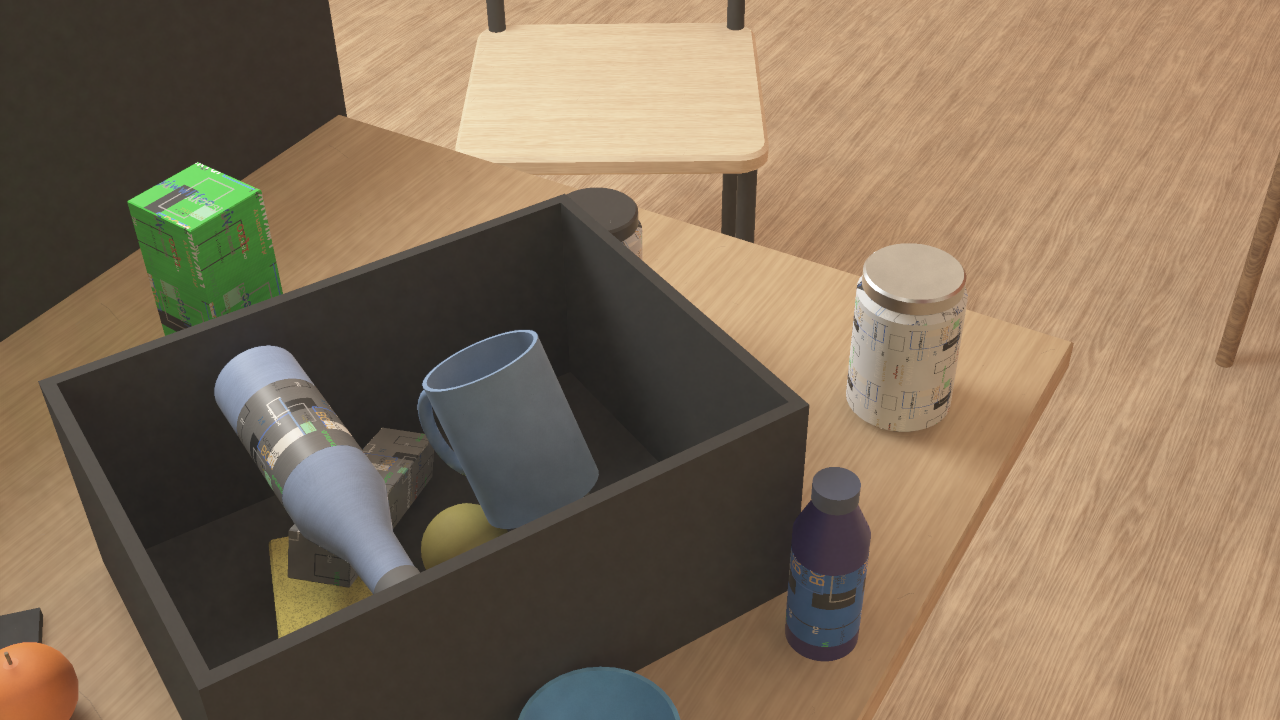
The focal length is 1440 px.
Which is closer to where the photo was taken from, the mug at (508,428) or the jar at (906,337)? the mug
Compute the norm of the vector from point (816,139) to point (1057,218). about 515 millimeters
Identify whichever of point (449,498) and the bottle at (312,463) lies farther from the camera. point (449,498)
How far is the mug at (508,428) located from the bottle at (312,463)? about 125 millimeters
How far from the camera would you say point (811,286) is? about 1292 millimeters
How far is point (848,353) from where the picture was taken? about 1217 millimeters
